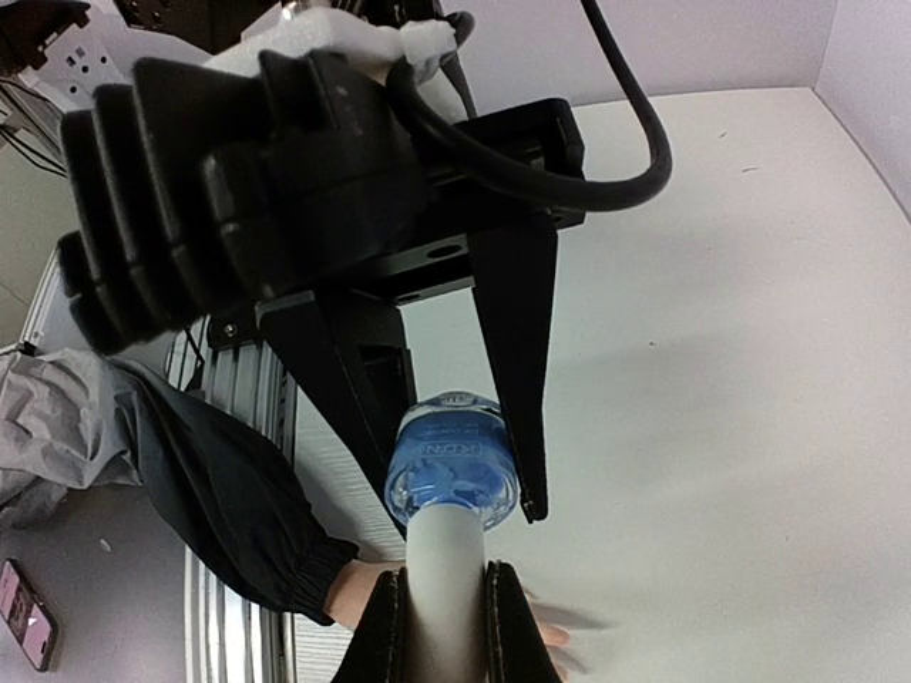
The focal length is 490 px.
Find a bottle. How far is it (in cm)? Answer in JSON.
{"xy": [453, 458], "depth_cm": 11.2}
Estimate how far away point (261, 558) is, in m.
0.33
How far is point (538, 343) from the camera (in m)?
0.11
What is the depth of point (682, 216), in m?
0.45
